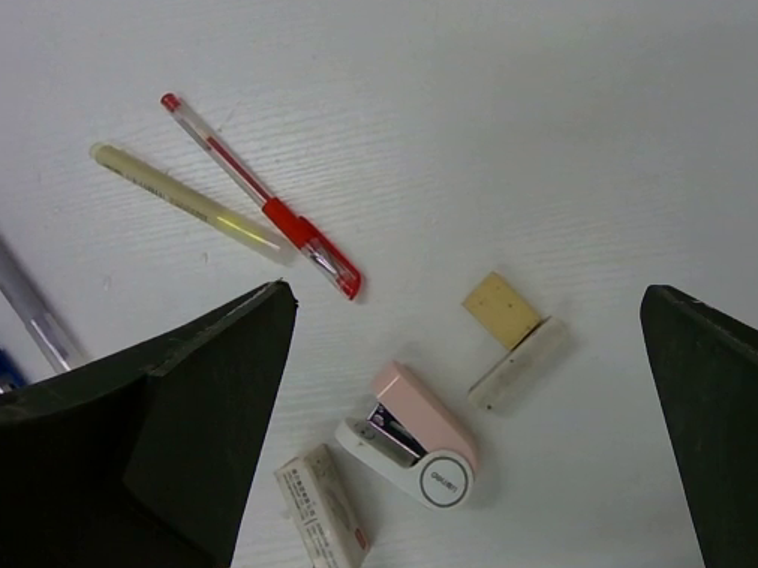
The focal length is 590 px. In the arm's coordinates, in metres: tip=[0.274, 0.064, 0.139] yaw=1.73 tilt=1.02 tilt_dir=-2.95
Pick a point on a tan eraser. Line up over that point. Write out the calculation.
Tan eraser: pixel (501, 310)
Spot straight below the gripper: (482, 304)
Gap right in the picture ≈ 0.009 m
Gap up in the picture ≈ -0.003 m
Picture right, in the arm's axes = (cos(yaw), sin(yaw)) = (cos(1.73), sin(1.73)) = (-0.159, 0.987)
Picture up, in the arm's axes = (-sin(yaw), cos(yaw)) = (-0.987, -0.159)
Move = gap right × picture right + gap up × picture up = 0.009 × (-0.159, 0.987) + (-0.003) × (-0.987, -0.159) = (0.002, 0.009) m
Goal = tip + move = (0.274, 0.064) + (0.002, 0.009) = (0.276, 0.073) m
Length of the move = √(0.002² + 0.009²) = 0.009 m
Lined up to begin with (within 0.02 m)? 0.009 < 0.02, so yes
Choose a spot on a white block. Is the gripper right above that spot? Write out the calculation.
White block: pixel (514, 373)
Spot straight below the gripper: (482, 304)
Gap right in the picture ≈ 0.014 m
Gap up in the picture ≈ -0.032 m
Picture right, in the arm's axes = (cos(yaw), sin(yaw)) = (cos(1.73), sin(1.73)) = (-0.159, 0.987)
Picture up, in the arm's axes = (-sin(yaw), cos(yaw)) = (-0.987, -0.159)
Move = gap right × picture right + gap up × picture up = 0.014 × (-0.159, 0.987) + (-0.032) × (-0.987, -0.159) = (0.029, 0.019) m
Goal = tip + move = (0.274, 0.064) + (0.029, 0.019) = (0.303, 0.083) m
Length of the move = √(0.029² + 0.019²) = 0.035 m
Lined up (within 0.02 m)? 0.035 ≥ 0.02, so no
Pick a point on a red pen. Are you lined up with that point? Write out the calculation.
Red pen: pixel (259, 201)
Spot straight below the gripper: (482, 304)
Gap right in the picture ≈ -0.112 m
Gap up in the picture ≈ 0.050 m
Picture right, in the arm's axes = (cos(yaw), sin(yaw)) = (cos(1.73), sin(1.73)) = (-0.159, 0.987)
Picture up, in the arm's axes = (-sin(yaw), cos(yaw)) = (-0.987, -0.159)
Move = gap right × picture right + gap up × picture up = -0.112 × (-0.159, 0.987) + 0.050 × (-0.987, -0.159) = (-0.032, -0.118) m
Goal = tip + move = (0.274, 0.064) + (-0.032, -0.118) = (0.242, -0.054) m
Length of the move = √((-0.032)² + (-0.118)²) = 0.122 m
Lined up (within 0.02 m)? 0.122 ≥ 0.02, so no
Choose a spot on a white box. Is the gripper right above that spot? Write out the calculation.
White box: pixel (322, 510)
Spot straight below the gripper: (482, 304)
Gap right in the picture ≈ -0.068 m
Gap up in the picture ≈ -0.087 m
Picture right, in the arm's axes = (cos(yaw), sin(yaw)) = (cos(1.73), sin(1.73)) = (-0.159, 0.987)
Picture up, in the arm's axes = (-sin(yaw), cos(yaw)) = (-0.987, -0.159)
Move = gap right × picture right + gap up × picture up = -0.068 × (-0.159, 0.987) + (-0.087) × (-0.987, -0.159) = (0.097, -0.053) m
Goal = tip + move = (0.274, 0.064) + (0.097, -0.053) = (0.371, 0.011) m
Length of the move = √(0.097² + (-0.053)²) = 0.111 m
Lined up (within 0.02 m)? 0.111 ≥ 0.02, so no
